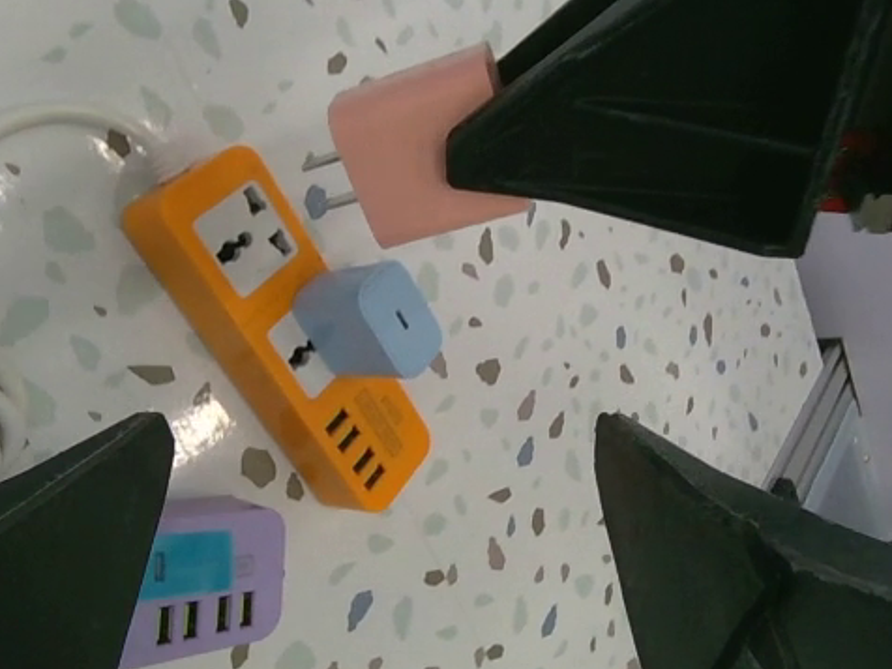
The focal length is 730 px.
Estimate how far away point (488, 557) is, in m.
0.397
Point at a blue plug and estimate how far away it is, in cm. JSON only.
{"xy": [364, 317], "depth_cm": 25.8}
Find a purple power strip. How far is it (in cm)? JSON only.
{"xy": [231, 617], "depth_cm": 26.1}
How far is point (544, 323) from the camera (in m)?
0.440
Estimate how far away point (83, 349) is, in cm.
26.2
